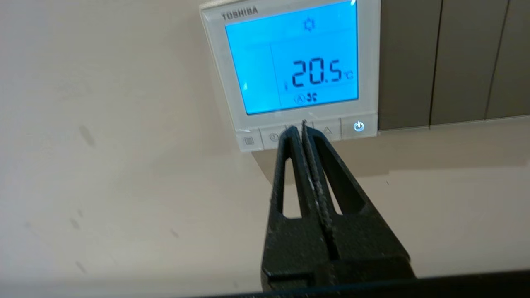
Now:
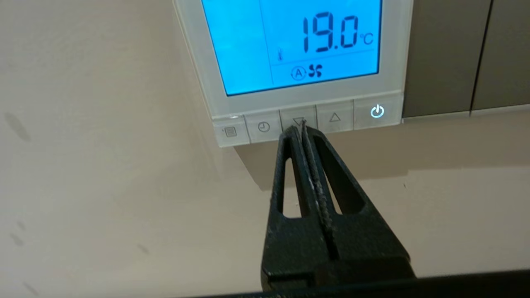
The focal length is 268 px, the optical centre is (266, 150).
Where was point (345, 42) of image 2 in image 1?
[333, 77]
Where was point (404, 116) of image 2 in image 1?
[379, 129]
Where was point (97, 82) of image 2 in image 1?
[149, 103]
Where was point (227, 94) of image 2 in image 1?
[247, 113]
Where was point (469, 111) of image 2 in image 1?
[429, 126]
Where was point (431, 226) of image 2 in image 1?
[412, 217]
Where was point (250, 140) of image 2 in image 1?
[263, 147]
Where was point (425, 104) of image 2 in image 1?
[394, 120]
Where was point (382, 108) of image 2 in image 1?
[362, 123]
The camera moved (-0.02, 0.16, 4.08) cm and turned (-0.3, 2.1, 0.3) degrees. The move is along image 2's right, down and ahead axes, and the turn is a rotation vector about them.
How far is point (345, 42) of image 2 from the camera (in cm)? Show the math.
Match in image 1: (333, 77)
Lens distortion: small
Without the rotation = (333, 77) rotated by (0.3, -2.1, -0.3) degrees = (322, 76)
Disparity in y = 76 - 42 = 34 px
Pixels from centre = 76 - 150 = -74 px
Depth = (focal length · move down - pixels from centre · move ahead) / disparity = (268 · 0.16 - (-74) · 4.08) / 34 = (42.88 - (-301.92)) / 34 = 344.8 / 34 = 10.1 cm
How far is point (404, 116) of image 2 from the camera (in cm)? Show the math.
Match in image 1: (379, 129)
Lens distortion: small
Without the rotation = (379, 129) rotated by (0.3, -2.1, -0.3) degrees = (368, 127)
Disparity in x = 368 - 404 = -36 px
Pixels from centre = 368 - 266 = 102 px
Depth = (focal length · move right - pixels from centre · move ahead) / disparity = (268 · (-0.02) - 102 · 4.08) / (-36) = (-5.36 - 416.16) / (-36) = -421.52 / (-36) = 11.7 cm
